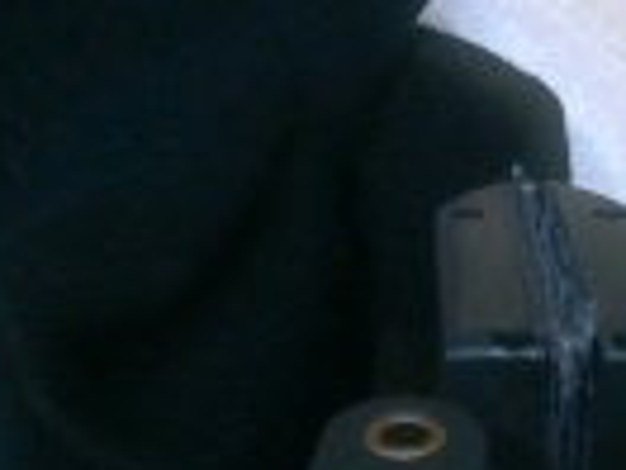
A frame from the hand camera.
Find out if the point at (x=296, y=64) is farther than 240 mm from the camera
1: No 2: Yes
1
Estimate, in the real 3D scene, the distance from the point at (x=486, y=272) to the point at (x=505, y=443).
17 mm
How far does the camera sit from the point at (x=101, y=377)?
1: 115 mm 2: 263 mm 3: 398 mm 4: 174 mm
1
